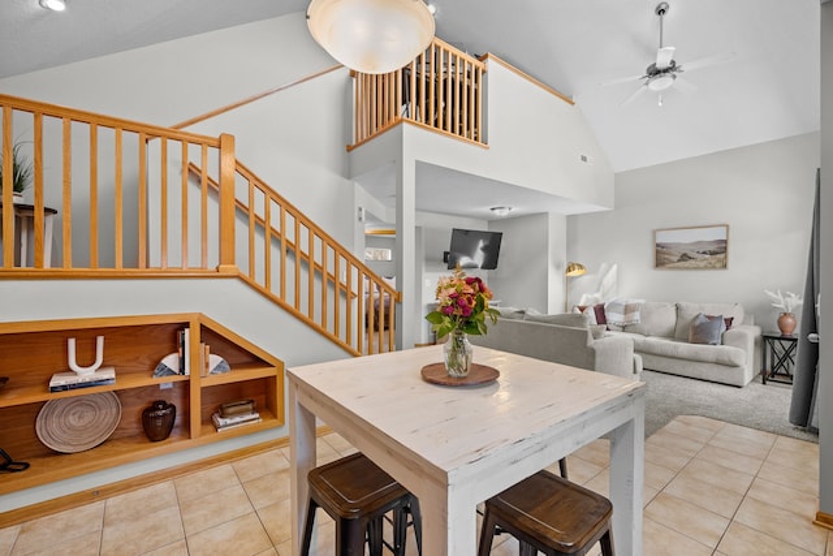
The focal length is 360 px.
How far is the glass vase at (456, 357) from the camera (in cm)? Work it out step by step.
Endpoints: (458, 330), (458, 378)
Physical size: about 17.8 cm
Size in the image = 378 - 330 = 48 px
Depth = focal length * physical size / size in the image = 360 * 17.8 / 48 = 133.5 cm
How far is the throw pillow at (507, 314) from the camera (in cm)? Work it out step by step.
Endpoints: (494, 309), (524, 311)
Physical size: about 34.5 cm
Size in the image = sqrt((524 - 494)^2 + (311 - 309)^2) = 30 px
Depth = focal length * physical size / size in the image = 360 * 34.5 / 30 = 414.0 cm
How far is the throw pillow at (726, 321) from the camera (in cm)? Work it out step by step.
Endpoints: (706, 316), (734, 318)
Physical size: about 34.1 cm
Size in the image = sqrt((734 - 706)^2 + (318 - 316)^2) = 28 px
Depth = focal length * physical size / size in the image = 360 * 34.1 / 28 = 438.4 cm
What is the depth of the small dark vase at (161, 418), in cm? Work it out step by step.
Endpoints: (158, 400), (158, 442)
Physical size: about 25.6 cm
Size in the image = 442 - 400 = 42 px
Depth = focal length * physical size / size in the image = 360 * 25.6 / 42 = 219.4 cm
